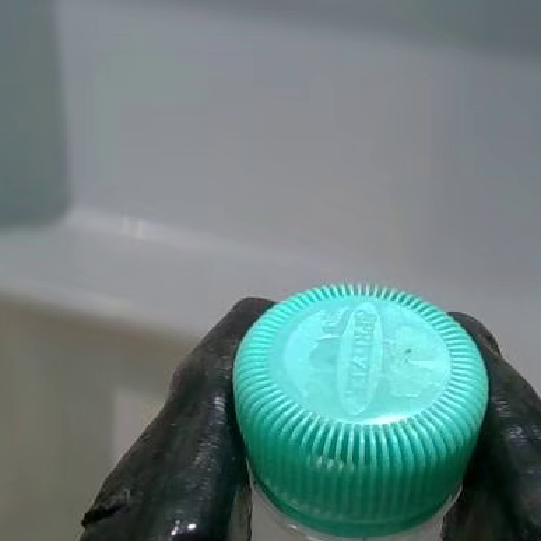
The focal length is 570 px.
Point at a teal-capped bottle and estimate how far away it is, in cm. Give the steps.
Position in the image: (361, 382)
Endpoints: (253, 477), (462, 477)
Span in pixels = 462 − 253 = 209 px
Physical span ≈ 2.5 cm
Distance = focal length × physical span / span in pixels = 570 × 2.5 / 209 = 6.8 cm
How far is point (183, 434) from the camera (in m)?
0.07
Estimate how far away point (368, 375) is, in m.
0.07
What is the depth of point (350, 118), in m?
0.21
